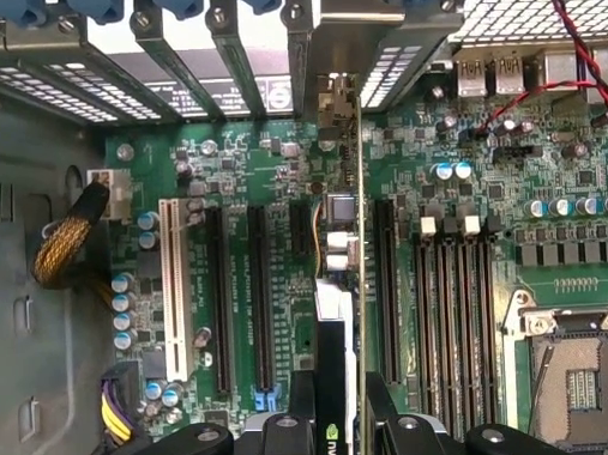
(1) which is deeper the surface at column 0, row 200 or the surface at column 107, row 231
Solution: The surface at column 107, row 231, it's more distant.
(2) So how far away from us is the surface at column 31, row 164 in this picture? Measure in meters.
Solution: Close to 0.184 metres.
(3) Along the viewing direction, how far away is the surface at column 319, row 4? Measure in meters.
Solution: About 0.118 metres from the camera.
(4) Please report the distance between the lens and the surface at column 92, row 10. Measure in meters.
Solution: Approximately 0.114 metres.
(5) depth of the surface at column 61, row 402
Measure in meters.
Solution: 0.199 metres.
(6) Tell me the distance between the camera and the surface at column 405, row 125. Measure in meters.
Solution: Close to 0.233 metres.
(7) If I drew a straight line from the surface at column 107, row 231 to the surface at column 319, row 4, how long would it be? Measure in meters.
Solution: approx 0.165 metres
(8) Tell me how far it is between the surface at column 31, row 164 and the surface at column 0, row 200. Measure in meters.
Solution: Best guess: 0.025 metres.
